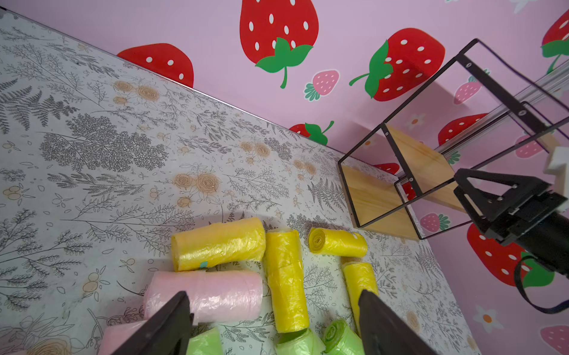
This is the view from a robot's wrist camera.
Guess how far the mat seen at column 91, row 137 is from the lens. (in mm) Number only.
306

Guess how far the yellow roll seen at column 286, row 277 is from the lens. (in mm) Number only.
297

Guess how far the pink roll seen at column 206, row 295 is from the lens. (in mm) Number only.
237

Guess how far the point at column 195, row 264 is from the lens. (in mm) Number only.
255

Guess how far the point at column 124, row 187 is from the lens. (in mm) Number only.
292

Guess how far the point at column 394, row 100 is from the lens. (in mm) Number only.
598

